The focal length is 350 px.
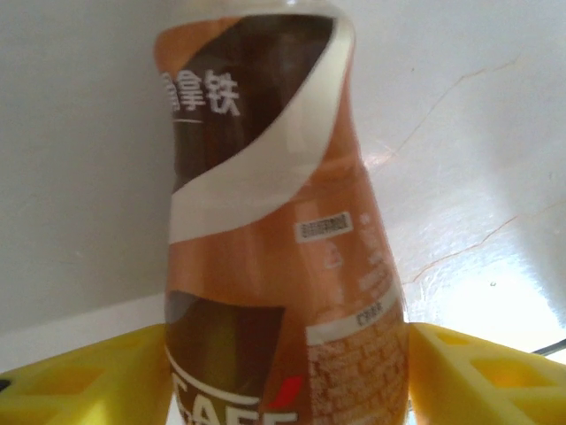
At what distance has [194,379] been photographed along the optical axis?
70mm

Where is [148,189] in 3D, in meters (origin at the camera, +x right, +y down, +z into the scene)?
(-0.036, -0.006, 0.093)

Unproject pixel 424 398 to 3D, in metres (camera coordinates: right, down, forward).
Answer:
(0.032, 0.042, 0.078)

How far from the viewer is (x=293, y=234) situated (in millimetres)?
64

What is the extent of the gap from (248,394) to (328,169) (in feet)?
0.150

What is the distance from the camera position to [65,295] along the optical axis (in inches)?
3.91

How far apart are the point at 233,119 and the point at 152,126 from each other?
3.4cm

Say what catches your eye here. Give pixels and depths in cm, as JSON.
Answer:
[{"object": "brown coffee bottle", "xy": [274, 221], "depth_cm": 6.4}]

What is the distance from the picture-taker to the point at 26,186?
84mm

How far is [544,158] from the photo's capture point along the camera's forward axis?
126mm

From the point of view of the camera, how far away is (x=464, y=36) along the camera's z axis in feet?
0.322

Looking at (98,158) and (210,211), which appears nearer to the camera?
(210,211)

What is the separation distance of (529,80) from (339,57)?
0.272 ft

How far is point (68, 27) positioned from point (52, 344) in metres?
0.090

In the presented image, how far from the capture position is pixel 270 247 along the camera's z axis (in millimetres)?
64

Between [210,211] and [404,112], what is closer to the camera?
[210,211]

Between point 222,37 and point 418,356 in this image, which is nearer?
point 222,37

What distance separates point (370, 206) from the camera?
0.076m
